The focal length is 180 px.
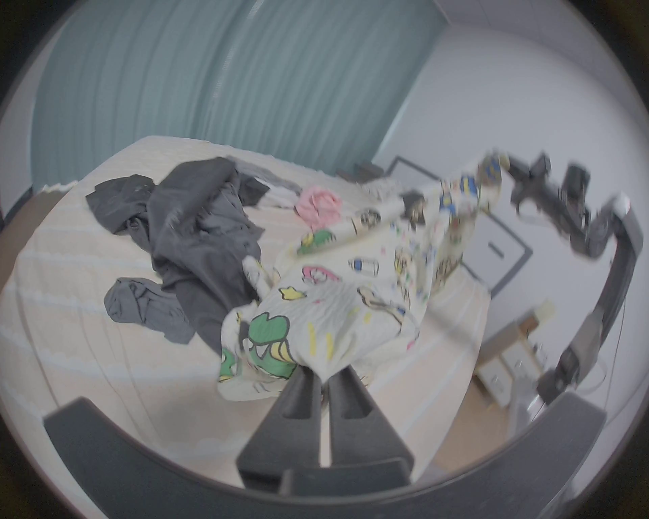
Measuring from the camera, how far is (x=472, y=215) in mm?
224

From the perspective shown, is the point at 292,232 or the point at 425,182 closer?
the point at 292,232

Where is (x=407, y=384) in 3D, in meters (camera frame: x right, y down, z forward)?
(0.133, 0.198, 0.224)

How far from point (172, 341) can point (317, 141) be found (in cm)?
168.3

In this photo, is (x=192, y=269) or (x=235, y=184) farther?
(x=235, y=184)

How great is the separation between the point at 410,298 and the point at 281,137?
4.935 ft

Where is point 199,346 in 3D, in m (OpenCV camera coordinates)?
(-0.137, 0.096, 0.156)

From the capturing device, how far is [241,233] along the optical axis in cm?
27.0

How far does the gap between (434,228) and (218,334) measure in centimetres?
29.8

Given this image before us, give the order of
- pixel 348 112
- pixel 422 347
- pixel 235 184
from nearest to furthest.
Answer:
pixel 422 347, pixel 235 184, pixel 348 112

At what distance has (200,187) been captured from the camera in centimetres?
19.9

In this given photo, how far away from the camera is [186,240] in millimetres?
159

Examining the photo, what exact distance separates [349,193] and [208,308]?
108.1 cm

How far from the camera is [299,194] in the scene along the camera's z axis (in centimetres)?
50.3

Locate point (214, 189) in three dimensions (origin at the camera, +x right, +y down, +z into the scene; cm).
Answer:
(-17.0, -10.9, 23.6)

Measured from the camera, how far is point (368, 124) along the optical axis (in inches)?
59.10

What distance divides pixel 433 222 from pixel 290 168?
0.96 metres

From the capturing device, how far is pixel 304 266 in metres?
0.18

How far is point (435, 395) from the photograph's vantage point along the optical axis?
0.22 meters

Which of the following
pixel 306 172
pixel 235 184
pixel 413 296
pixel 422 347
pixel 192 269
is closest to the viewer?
pixel 192 269

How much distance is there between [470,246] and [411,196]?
1.34 metres

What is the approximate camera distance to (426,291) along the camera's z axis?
20.1 centimetres

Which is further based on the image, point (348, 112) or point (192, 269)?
point (348, 112)
